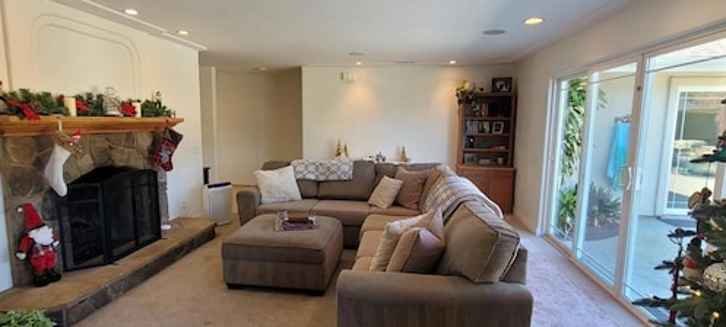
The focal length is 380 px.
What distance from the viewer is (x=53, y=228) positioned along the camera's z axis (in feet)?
9.72

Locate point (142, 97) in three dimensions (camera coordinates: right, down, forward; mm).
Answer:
(-2381, -713, 4086)

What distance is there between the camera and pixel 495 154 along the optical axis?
6172mm

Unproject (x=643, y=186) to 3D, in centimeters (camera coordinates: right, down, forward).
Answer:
(213, 17, 296)

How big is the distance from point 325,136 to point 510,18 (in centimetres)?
377

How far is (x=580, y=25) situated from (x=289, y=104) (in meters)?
5.44

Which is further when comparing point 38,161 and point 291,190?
point 291,190

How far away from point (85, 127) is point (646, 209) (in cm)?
457

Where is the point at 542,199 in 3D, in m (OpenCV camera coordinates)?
(2.20, 0.44, 4.74)

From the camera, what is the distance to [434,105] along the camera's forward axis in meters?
6.32

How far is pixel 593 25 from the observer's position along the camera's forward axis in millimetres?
3482

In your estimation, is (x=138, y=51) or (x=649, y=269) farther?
(x=138, y=51)

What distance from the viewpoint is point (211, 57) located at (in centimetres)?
568

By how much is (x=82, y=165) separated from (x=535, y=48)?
5.06 metres

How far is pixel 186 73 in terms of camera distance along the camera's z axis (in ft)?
15.8

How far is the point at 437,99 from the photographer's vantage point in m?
6.31

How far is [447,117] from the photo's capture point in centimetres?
631

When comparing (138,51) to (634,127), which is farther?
(138,51)

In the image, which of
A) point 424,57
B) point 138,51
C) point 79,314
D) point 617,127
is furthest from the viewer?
point 424,57

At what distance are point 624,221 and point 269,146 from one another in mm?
6398

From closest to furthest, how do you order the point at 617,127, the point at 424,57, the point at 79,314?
the point at 79,314
the point at 617,127
the point at 424,57

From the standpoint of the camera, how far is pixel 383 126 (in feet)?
21.2

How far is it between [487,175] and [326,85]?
298 centimetres
